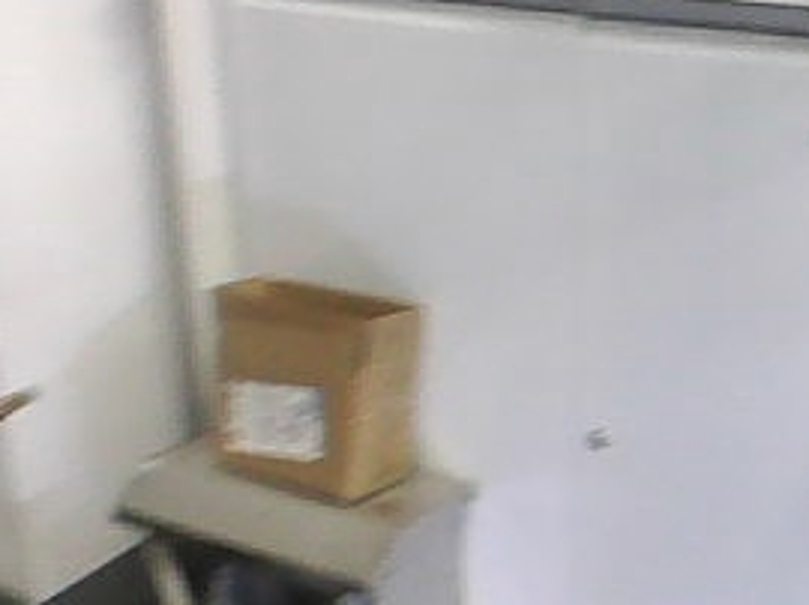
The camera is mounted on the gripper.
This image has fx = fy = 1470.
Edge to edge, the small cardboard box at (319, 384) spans 20.6 centimeters.
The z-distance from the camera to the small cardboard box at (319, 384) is 148.8 centimeters.
